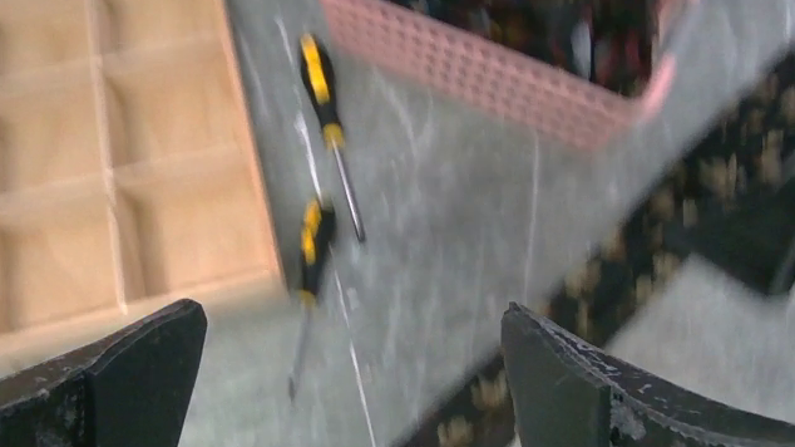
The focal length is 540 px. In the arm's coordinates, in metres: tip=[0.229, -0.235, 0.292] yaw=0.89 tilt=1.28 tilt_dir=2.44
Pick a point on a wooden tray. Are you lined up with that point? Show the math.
Wooden tray: at (54, 200)
Where the gripper would land if lowered straight down: (345, 411)
Gap right in the image ≈ -0.230 m
Gap up in the image ≈ 0.151 m
Image right, in the arm's axes = (cos(yaw), sin(yaw)) = (cos(0.89), sin(0.89)) = (0.629, 0.777)
Image up, in the arm's axes = (-sin(yaw), cos(yaw)) = (-0.777, 0.629)
Move = gap right · image right + gap up · image up = -0.230 · (0.629, 0.777) + 0.151 · (-0.777, 0.629) = (-0.262, -0.084) m
Target = tip + move = (0.229, -0.235) + (-0.262, -0.084) = (-0.033, -0.319) m
Length of the move = √((-0.262)² + (-0.084)²) = 0.275 m
Lined up (within 0.02 m)? 0.275 ≥ 0.02, so no
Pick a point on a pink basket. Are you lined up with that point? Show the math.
Pink basket: at (531, 93)
Where the gripper would land if lowered straight down: (345, 411)
Gap right in the image ≈ 0.147 m
Gap up in the image ≈ 0.249 m
Image right, in the arm's axes = (cos(yaw), sin(yaw)) = (cos(0.89), sin(0.89)) = (0.629, 0.777)
Image up, in the arm's axes = (-sin(yaw), cos(yaw)) = (-0.777, 0.629)
Move = gap right · image right + gap up · image up = 0.147 · (0.629, 0.777) + 0.249 · (-0.777, 0.629) = (-0.101, 0.271) m
Target = tip + move = (0.229, -0.235) + (-0.101, 0.271) = (0.128, 0.036) m
Length of the move = √((-0.101)² + 0.271²) = 0.289 m
Lined up (within 0.02 m)? 0.289 ≥ 0.02, so no
